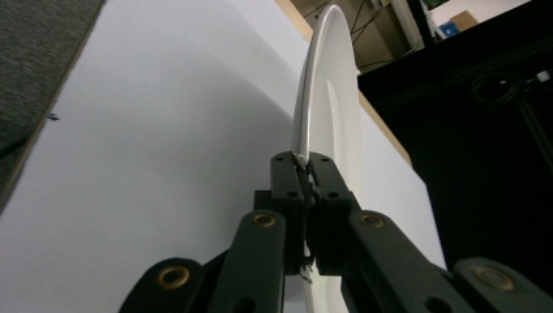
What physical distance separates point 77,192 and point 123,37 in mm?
87

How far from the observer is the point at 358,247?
0.07 m

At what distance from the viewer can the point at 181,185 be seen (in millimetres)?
153

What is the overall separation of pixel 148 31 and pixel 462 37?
131.5 cm

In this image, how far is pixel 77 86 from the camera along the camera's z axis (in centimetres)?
12.4

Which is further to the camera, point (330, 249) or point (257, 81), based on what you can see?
point (257, 81)

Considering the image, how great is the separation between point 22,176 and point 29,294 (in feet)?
0.13

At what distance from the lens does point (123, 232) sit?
0.399 ft

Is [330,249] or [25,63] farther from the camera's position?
[25,63]

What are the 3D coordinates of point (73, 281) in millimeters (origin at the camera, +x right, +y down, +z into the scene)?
(-74, 45, 103)

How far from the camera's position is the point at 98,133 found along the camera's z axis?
125 mm

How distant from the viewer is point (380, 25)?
4.876 ft

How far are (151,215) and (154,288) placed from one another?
91 millimetres

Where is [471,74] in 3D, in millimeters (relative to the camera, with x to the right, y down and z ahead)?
(824, -346, 1188)

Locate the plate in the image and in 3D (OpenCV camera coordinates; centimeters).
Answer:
(326, 103), at (4.1, -4.4, 23.2)

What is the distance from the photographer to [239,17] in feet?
0.84

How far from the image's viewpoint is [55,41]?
25.91 inches

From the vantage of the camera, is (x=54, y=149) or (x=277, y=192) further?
(x=54, y=149)
